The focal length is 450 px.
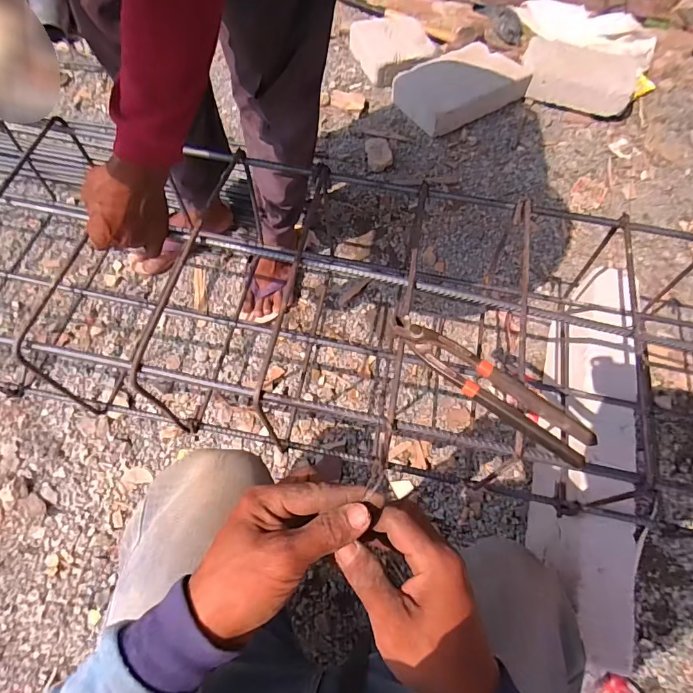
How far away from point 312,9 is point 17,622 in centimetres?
98.5

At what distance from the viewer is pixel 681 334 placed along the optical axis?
3.079 feet

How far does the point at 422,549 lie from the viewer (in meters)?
0.285

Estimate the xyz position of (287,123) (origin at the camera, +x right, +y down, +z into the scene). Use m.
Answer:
(-0.092, -0.350, 0.698)

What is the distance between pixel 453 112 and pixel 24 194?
1.067 m

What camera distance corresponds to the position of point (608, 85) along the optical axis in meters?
1.193

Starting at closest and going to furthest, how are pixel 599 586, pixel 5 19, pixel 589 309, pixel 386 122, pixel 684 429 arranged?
pixel 599 586, pixel 589 309, pixel 684 429, pixel 386 122, pixel 5 19

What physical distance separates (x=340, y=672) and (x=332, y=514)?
0.898 feet

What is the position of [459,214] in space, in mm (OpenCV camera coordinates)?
(269, -315, 1062)

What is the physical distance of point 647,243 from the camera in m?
1.049

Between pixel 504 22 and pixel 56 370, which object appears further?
pixel 504 22

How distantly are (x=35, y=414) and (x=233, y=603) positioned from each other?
0.758m

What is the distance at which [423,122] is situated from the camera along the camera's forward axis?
3.836 feet

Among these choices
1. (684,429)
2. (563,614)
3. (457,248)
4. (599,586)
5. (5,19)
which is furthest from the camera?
(5,19)

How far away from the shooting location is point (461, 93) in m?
1.150

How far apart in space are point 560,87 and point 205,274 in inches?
42.08

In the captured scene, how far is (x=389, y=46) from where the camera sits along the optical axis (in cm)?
125.9

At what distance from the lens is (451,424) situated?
2.755ft

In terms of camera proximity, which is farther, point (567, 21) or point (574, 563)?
point (567, 21)

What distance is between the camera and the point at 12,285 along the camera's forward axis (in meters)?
0.911

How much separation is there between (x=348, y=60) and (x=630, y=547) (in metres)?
1.374

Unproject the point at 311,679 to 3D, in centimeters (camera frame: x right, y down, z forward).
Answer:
(-3.5, 32.8, 43.8)

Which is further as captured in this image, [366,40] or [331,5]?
[366,40]
